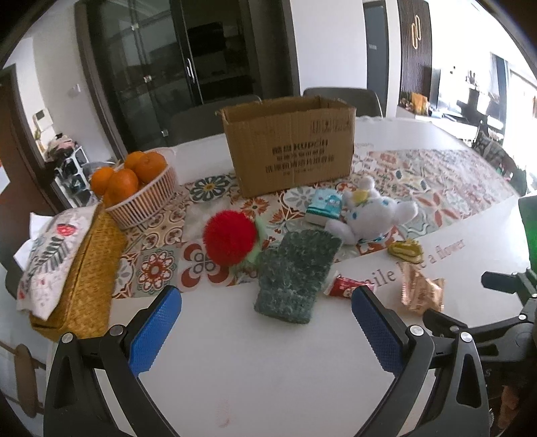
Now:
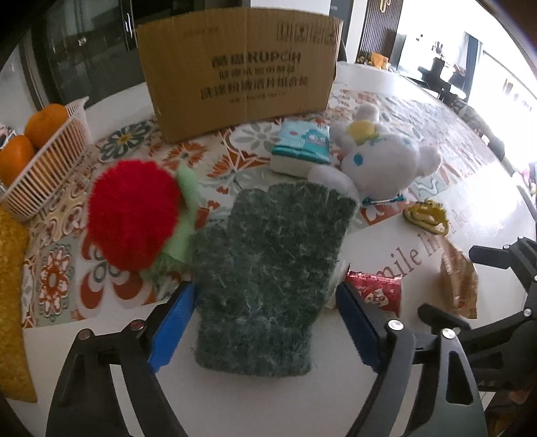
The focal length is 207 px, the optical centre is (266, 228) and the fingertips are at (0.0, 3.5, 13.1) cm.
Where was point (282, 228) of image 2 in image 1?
[304, 251]
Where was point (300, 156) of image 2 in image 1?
[321, 213]
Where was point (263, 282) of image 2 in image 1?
[292, 274]
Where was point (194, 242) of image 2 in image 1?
[261, 255]
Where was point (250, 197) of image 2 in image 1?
[291, 236]
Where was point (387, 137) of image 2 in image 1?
[373, 201]
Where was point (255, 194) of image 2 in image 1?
[294, 234]
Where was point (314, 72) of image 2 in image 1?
[338, 151]
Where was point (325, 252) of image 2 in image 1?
[323, 263]
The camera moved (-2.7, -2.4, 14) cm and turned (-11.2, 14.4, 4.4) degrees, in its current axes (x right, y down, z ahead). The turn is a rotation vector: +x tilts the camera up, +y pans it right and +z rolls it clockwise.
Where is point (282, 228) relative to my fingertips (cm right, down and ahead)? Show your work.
Same point in image 1: (304, 251)
Lens distortion: too large to triangulate
Depth: about 12.6 cm
Right of the camera = (x - centre x) * depth / focal length = (282 - 266) * 12.6 / 207 = 1.0 cm
Down from the camera = (y - centre y) * depth / focal length = (228 - 228) * 12.6 / 207 = 0.0 cm
From the fingertips = (right, down, depth) - fingertips = (1.0, 0.0, 12.6) - (0.0, 3.5, 13.1) = (1.0, -3.5, -0.5) cm
Between the fingers? no
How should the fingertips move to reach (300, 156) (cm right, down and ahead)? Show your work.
Same point in image 1: (321, 213)
Lens distortion: small
Corrected for the turn = (321, 213) rotated by (11.2, -14.4, -4.4) degrees = (266, 170)
Shift in x = 266 - 300 = -34 px
Pixels from centre = 266 - 266 = 0 px
Depth = (focal length * move right - pixels from centre * move ahead) / shift = (207 * (-2.7) - 0 * 14) / (-34) = (-558.9 - 0) / (-34) = -558.9 / (-34) = 16.4 cm
Right of the camera: about 2.9 cm
Down from the camera: about -6.1 cm
From the fingertips = (right, down, depth) - fingertips = (2.9, -6.1, 16.4) - (0.0, 3.5, 13.1) = (2.9, -9.6, 3.3) cm
Between the fingers? no
